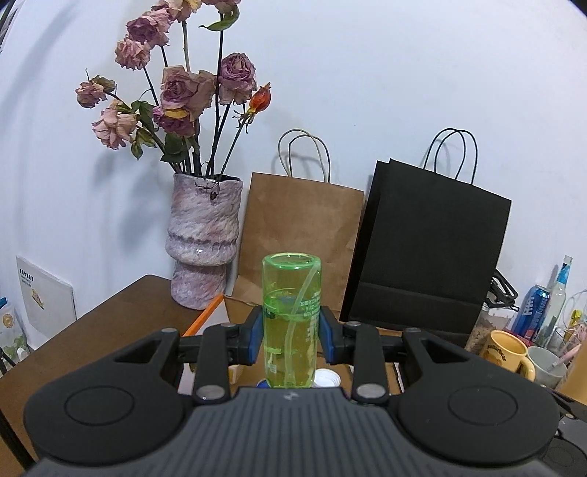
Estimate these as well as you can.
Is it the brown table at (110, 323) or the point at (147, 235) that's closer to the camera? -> the brown table at (110, 323)
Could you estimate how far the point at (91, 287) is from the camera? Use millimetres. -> around 644 mm
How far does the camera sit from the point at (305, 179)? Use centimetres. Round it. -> around 46 cm
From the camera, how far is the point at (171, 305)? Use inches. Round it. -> around 18 in
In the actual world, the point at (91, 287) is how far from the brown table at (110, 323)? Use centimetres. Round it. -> around 41 cm
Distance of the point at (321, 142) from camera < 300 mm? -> no
